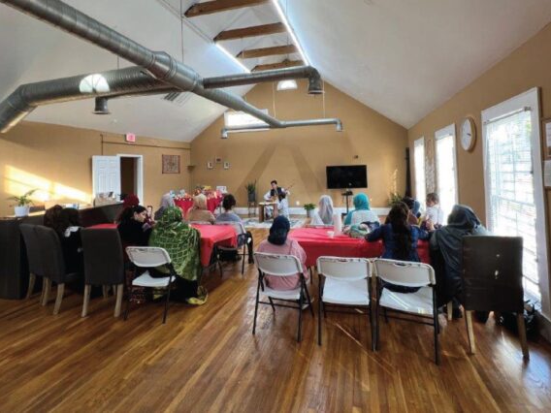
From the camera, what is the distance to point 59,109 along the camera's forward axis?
19.7 ft

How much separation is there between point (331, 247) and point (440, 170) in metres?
3.97

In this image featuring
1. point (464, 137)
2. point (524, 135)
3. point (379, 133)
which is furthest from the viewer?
point (379, 133)

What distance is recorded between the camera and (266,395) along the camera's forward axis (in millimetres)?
2005

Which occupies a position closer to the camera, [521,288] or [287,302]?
[521,288]

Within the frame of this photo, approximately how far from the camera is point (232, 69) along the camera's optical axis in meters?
7.90

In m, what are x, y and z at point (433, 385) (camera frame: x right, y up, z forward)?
(1.05, -1.20, 2.09)

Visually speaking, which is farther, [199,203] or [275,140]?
[275,140]

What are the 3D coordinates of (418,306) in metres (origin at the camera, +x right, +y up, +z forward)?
(1.08, -0.76, 2.36)

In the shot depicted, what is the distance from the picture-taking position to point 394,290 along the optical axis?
264 cm

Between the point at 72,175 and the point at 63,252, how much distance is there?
14.4 feet

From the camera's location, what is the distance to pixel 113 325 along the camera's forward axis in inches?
118

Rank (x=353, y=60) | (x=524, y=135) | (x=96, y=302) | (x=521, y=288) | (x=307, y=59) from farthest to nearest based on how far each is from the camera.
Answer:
(x=307, y=59), (x=353, y=60), (x=96, y=302), (x=524, y=135), (x=521, y=288)

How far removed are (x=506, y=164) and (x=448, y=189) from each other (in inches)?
89.2

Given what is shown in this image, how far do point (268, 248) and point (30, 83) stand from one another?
4378 mm

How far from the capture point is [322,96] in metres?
10.0

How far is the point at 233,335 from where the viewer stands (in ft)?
9.16

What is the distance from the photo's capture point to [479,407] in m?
1.89

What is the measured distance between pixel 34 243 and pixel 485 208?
206 inches

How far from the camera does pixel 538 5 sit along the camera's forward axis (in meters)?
2.33

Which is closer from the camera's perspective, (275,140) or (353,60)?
(353,60)

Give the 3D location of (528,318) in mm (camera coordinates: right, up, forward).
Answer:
(2145, -954, 2700)

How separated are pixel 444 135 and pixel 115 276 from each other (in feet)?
17.8
